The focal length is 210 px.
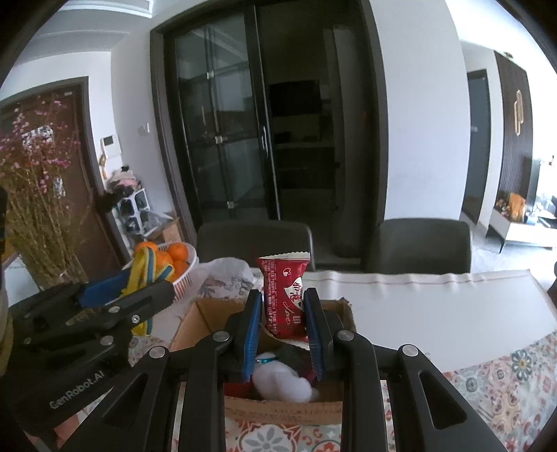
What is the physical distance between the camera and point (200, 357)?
65 mm

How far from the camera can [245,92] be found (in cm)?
114.6

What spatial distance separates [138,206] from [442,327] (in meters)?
2.019

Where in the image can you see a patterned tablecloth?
(505,379)

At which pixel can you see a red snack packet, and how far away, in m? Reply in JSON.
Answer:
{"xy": [284, 299], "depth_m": 0.112}

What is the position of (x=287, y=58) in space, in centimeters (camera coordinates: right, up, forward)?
(7.5, 256.5, 223.6)

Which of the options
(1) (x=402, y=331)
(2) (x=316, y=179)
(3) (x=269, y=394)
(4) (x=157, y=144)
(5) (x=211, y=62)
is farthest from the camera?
(2) (x=316, y=179)

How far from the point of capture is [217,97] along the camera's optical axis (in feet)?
3.918

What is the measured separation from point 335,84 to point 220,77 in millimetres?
778

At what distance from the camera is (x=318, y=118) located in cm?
270.8

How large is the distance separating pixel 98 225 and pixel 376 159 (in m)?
2.286

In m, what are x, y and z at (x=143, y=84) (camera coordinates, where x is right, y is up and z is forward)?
(-1.073, 1.206, 1.076)

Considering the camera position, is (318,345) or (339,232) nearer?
(318,345)

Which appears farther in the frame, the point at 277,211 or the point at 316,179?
the point at 316,179

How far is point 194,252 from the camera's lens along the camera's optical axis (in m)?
0.576

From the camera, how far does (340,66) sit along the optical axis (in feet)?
3.383

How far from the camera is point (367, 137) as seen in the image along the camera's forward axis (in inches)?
48.62

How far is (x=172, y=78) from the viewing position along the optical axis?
3.694ft

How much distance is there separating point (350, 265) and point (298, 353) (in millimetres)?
1474
